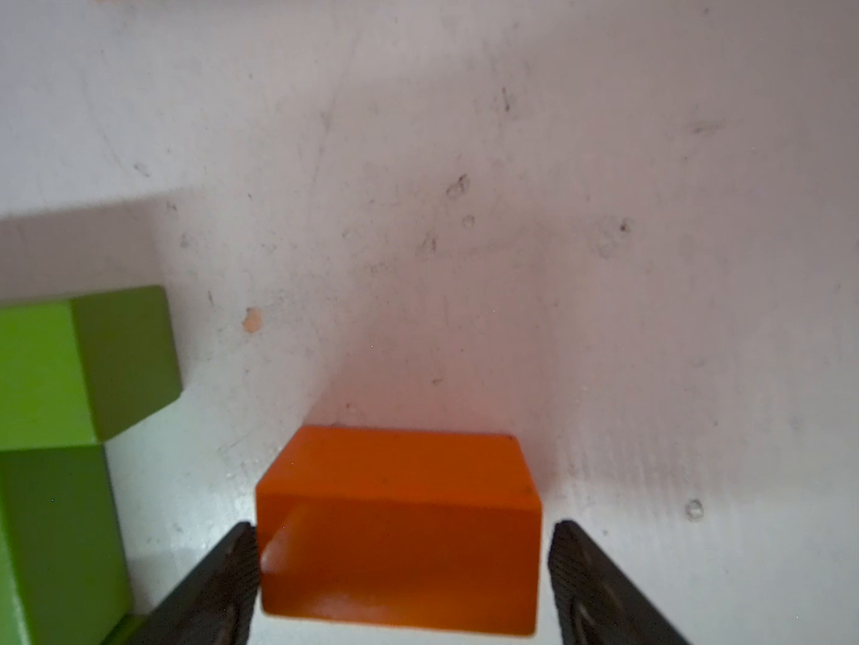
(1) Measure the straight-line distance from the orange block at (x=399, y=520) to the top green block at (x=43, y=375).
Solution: roughly 7.9 centimeters
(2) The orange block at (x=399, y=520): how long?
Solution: roughly 5.8 centimeters
